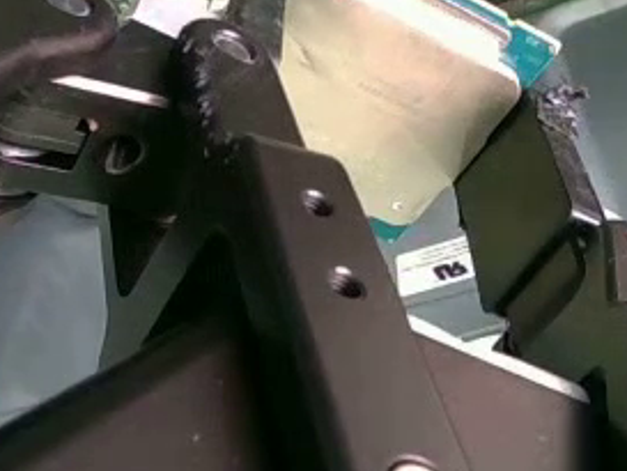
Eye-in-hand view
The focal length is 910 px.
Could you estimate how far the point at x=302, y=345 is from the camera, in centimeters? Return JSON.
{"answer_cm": 7.4}
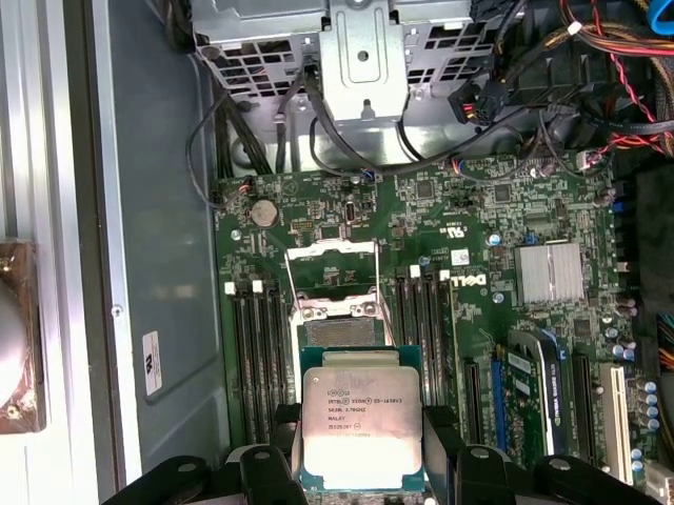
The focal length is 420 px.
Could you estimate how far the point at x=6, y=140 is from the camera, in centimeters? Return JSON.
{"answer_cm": 34.3}
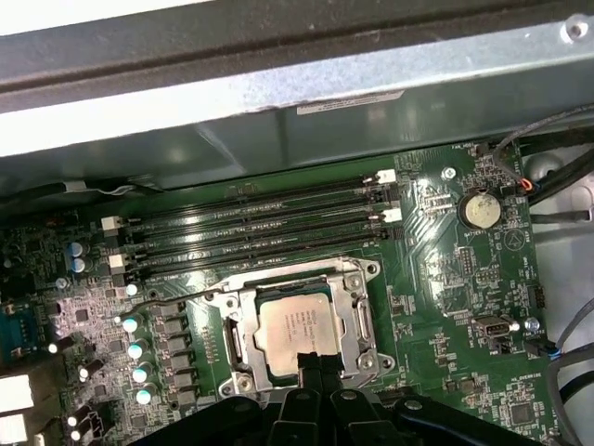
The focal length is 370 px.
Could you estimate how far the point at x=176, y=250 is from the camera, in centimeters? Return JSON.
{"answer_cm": 20.8}
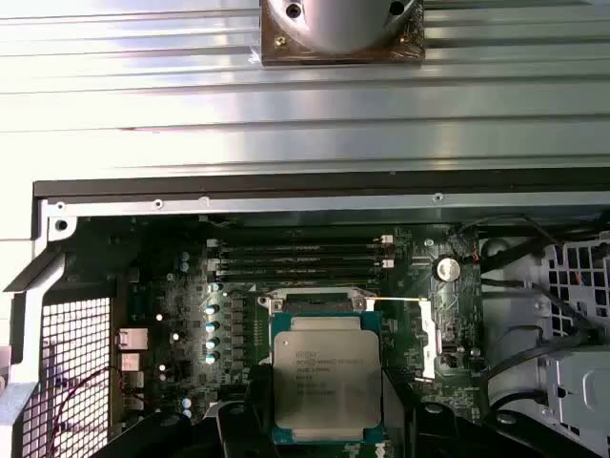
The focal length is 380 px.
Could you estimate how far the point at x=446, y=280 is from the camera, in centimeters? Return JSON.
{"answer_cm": 32.2}
